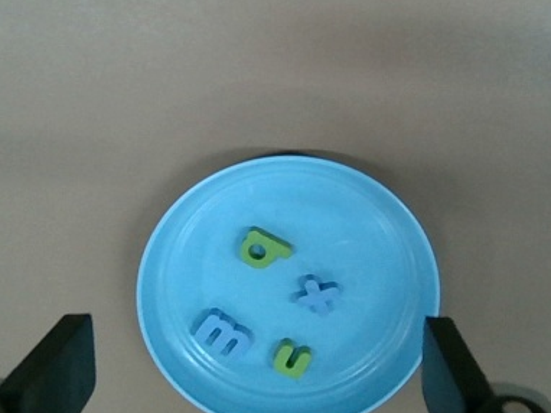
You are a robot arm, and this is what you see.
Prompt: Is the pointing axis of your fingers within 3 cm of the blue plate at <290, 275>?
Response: no

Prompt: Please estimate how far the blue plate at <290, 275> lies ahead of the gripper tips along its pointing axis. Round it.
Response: approximately 22 cm

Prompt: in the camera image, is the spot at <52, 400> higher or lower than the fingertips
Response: lower

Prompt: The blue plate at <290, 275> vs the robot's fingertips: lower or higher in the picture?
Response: higher

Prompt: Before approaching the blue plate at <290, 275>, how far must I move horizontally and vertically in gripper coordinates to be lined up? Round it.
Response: 1 cm right; 5 cm down

